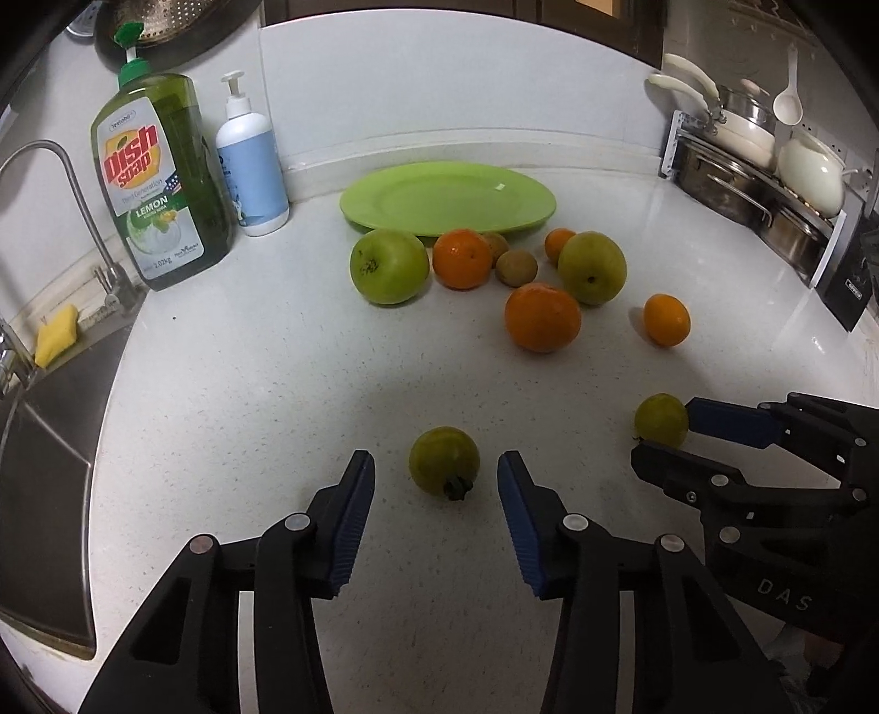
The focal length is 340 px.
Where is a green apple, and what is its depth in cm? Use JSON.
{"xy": [389, 261], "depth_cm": 18.7}
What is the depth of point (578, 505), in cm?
13.1
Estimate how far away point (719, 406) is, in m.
0.121
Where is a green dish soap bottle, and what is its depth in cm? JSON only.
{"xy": [187, 229], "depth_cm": 23.1}
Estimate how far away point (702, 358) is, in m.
0.185
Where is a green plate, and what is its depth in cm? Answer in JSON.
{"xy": [428, 199], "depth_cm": 32.5}
